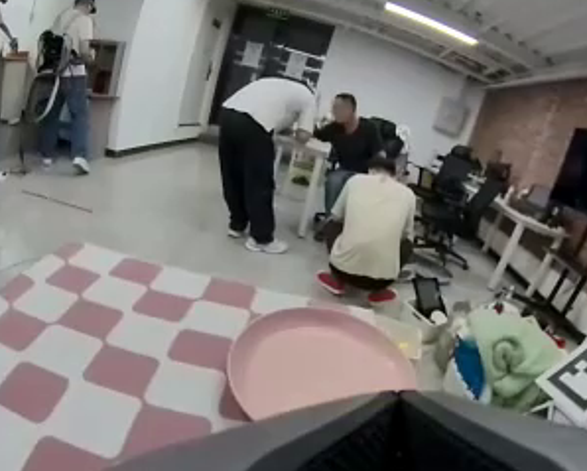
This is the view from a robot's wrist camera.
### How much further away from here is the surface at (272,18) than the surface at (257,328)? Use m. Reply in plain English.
Subtracting the depth of the surface at (257,328) from that of the surface at (272,18) gives 4.35m.

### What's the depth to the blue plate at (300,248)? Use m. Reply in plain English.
I don't see any blue plate in this image.

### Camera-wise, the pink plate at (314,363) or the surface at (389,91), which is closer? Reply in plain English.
Of the pink plate at (314,363) and the surface at (389,91), the one in front from the camera's view is the pink plate at (314,363).

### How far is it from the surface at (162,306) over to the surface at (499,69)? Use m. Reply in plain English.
The distance separating the surface at (162,306) and the surface at (499,69) is roughly 5.36m.

